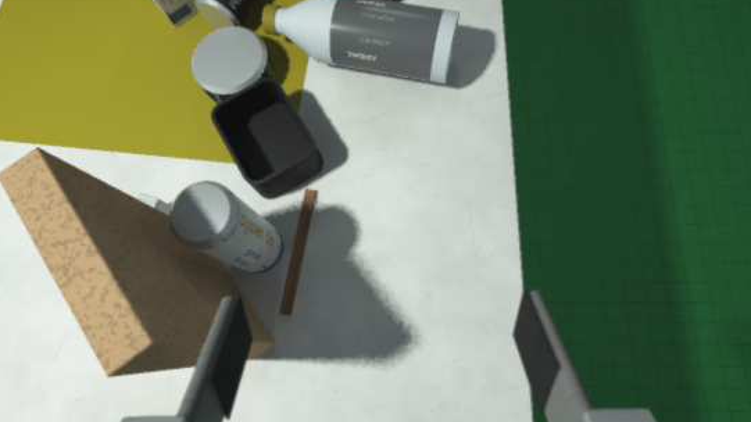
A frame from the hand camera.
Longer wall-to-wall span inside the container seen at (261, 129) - 9.5 centimetres
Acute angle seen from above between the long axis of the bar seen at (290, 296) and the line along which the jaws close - 80 deg
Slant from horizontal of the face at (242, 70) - 0 deg
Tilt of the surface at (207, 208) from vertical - 90 deg
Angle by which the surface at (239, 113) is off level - 89 deg
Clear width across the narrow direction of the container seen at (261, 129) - 7.1 centimetres
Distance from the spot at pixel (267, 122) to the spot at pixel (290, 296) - 19.5 centimetres
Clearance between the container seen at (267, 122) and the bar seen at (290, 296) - 0.9 centimetres
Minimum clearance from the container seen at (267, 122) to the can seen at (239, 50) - 1.1 centimetres
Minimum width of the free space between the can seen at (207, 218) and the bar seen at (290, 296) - 0.9 centimetres
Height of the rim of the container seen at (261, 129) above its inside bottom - 4.2 centimetres
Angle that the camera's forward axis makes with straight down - 17 deg
